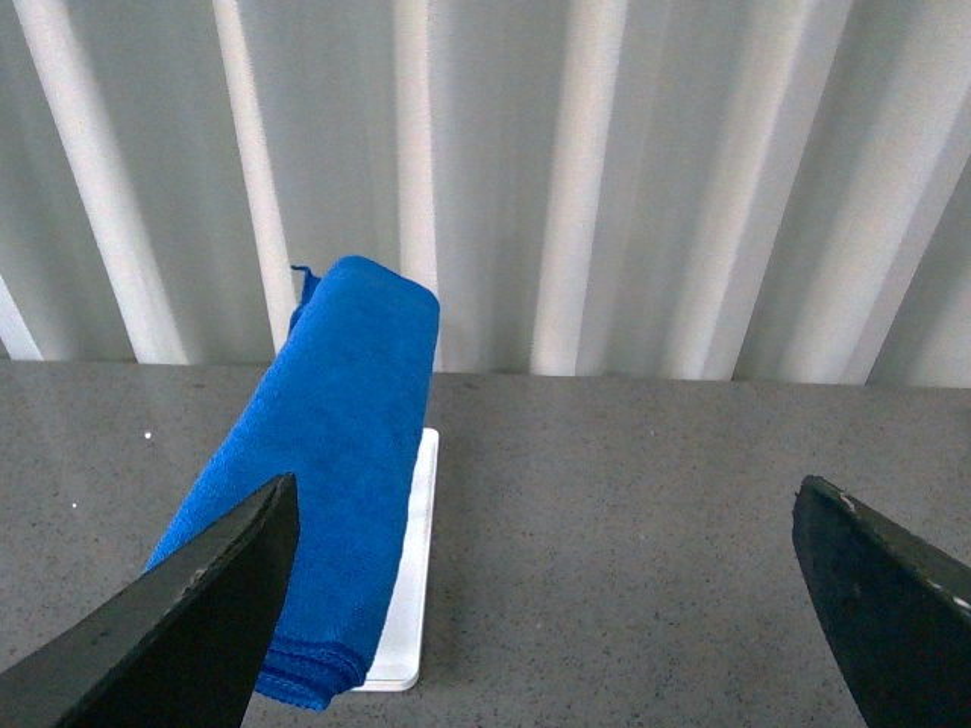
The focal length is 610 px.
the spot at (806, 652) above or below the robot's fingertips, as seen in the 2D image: below
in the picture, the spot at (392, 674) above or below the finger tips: below
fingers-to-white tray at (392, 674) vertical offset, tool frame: down by 277 mm
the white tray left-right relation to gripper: left
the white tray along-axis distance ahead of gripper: 152 mm
